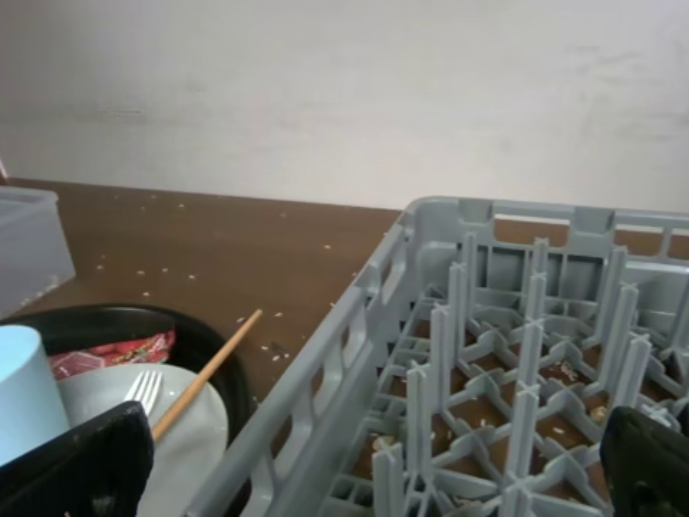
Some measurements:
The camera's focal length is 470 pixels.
Query: Depth of pixel (x=451, y=58) from the viewer in millimeters? Roughly is fine.
Result: 553 millimeters
Query: Pixel (x=659, y=50) is how far from the camera in millimeters? Roughly is fine.
Result: 468 millimeters
Query: Tell me how far into the scene pixel (x=511, y=445) sits, measured from the camera. (Unit: millimeters) Roughly is fine.
Result: 231 millimeters
Query: Range to pixel (x=205, y=138) in millimeters? Roughly is fine.
Result: 749 millimeters
Query: Pick the nearer of pixel (x=280, y=313) and pixel (x=549, y=488).
Result: pixel (x=549, y=488)
Query: From where this photo was taken, how far away is pixel (x=638, y=168) in millimeters? Roughly is fine.
Result: 523 millimeters
Query: Measure how far pixel (x=638, y=168) and pixel (x=511, y=445) are from each other. (Unit: millimeters) Roughly is fine.
Result: 439 millimeters
